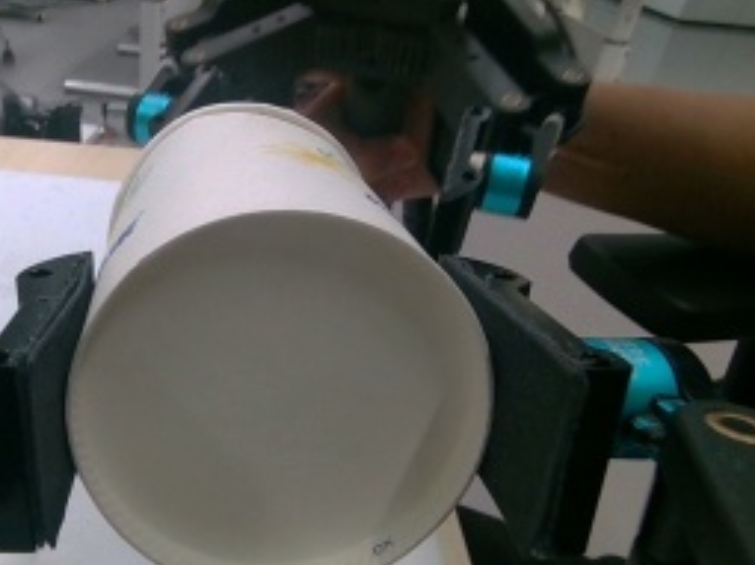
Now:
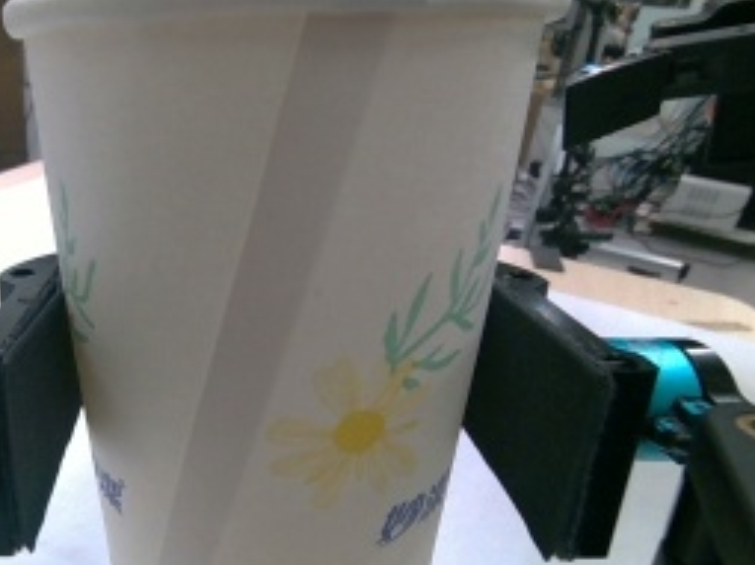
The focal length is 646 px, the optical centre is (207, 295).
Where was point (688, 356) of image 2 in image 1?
on the gripper
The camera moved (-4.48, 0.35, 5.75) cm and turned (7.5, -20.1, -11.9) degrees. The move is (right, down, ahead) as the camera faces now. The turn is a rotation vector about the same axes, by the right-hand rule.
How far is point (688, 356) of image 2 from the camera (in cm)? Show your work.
Match in image 1: it moves with the camera, so can't triangulate
Depth ≈ 7.7 cm
